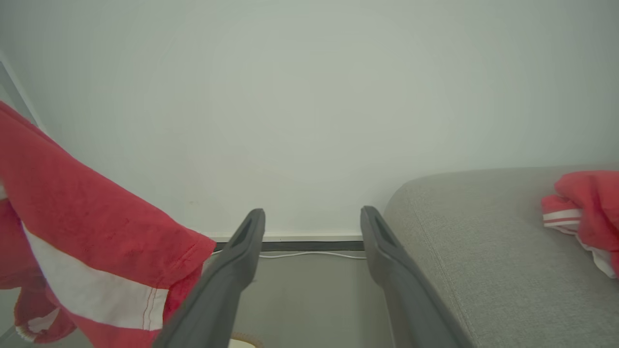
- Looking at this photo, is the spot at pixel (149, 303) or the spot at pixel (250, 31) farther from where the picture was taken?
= spot at pixel (250, 31)
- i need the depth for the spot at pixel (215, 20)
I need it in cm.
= 51.5
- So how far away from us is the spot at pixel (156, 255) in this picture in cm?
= 21.3
